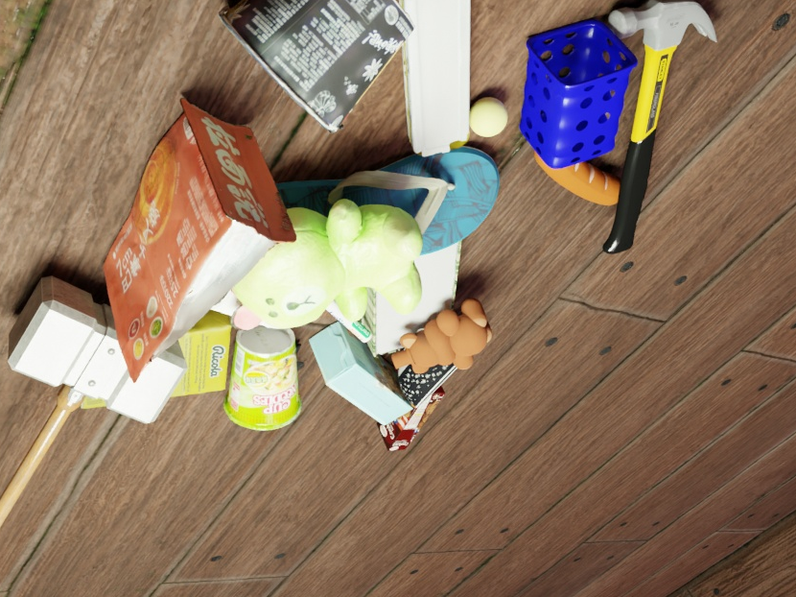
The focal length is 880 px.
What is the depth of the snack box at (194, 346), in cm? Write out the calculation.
Edges: (87, 409), (225, 314)
Actual size ≈ 19.4 cm
Size in pixels = √((225 - 87)² + (409 - 314)²) = 168 px
Depth = focal length · actual size / size in pixels = 880 · 19.4 / 168 = 101.6 cm
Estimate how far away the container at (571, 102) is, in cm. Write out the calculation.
Edges: (578, 21), (578, 164)
Actual size ≈ 14.5 cm
Size in pixels = 164 - 21 = 143 px
Depth = focal length · actual size / size in pixels = 880 · 14.5 / 143 = 89.2 cm
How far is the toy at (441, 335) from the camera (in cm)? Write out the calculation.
Edges: (392, 365), (488, 321)
Actual size ≈ 13.2 cm
Size in pixels = √((488 - 392)² + (365 - 321)²) = 106 px
Depth = focal length · actual size / size in pixels = 880 · 13.2 / 106 = 109.6 cm
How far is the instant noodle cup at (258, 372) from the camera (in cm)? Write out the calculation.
Edges: (262, 326), (262, 431)
Actual size ≈ 12.8 cm
Size in pixels = 431 - 326 = 105 px
Depth = focal length · actual size / size in pixels = 880 · 12.8 / 105 = 107.3 cm
